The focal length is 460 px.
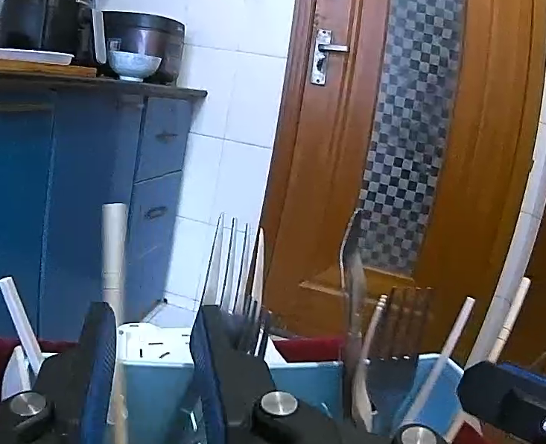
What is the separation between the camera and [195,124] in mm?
1533

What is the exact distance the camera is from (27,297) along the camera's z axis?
0.800 m

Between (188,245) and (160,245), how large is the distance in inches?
5.52

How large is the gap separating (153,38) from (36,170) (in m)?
0.683

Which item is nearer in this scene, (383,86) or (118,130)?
(118,130)

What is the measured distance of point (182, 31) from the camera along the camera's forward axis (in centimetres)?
133.6

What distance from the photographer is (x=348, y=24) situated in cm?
137.9

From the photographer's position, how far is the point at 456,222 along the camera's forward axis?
1463 millimetres

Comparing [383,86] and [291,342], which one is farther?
[383,86]

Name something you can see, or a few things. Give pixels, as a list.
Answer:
- wooden chopstick [114,272]

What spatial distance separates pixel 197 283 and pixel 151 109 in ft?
2.393

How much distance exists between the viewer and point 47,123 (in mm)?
738

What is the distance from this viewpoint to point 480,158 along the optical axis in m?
1.404

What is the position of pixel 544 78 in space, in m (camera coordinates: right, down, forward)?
(0.947, -0.448, 1.300)

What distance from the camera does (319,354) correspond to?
474mm

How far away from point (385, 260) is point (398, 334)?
1.412 metres

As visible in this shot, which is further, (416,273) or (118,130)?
(416,273)

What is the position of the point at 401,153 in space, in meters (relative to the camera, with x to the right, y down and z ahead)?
(0.427, -0.216, 1.456)
